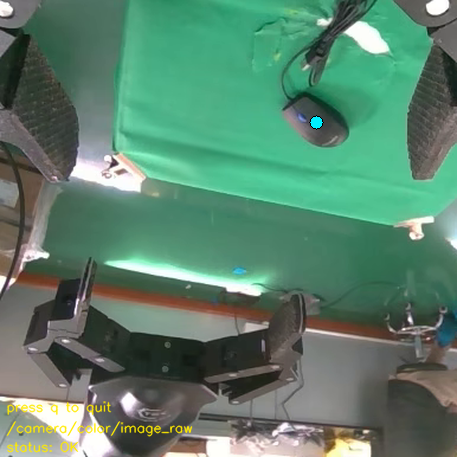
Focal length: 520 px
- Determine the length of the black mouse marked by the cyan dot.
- Measured end to end, the black mouse marked by the cyan dot is approximately 9.6 cm.
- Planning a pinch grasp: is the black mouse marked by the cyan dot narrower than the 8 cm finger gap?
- Yes
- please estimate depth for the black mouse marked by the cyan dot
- The camera sees the black mouse marked by the cyan dot at a depth of 73.3 cm.
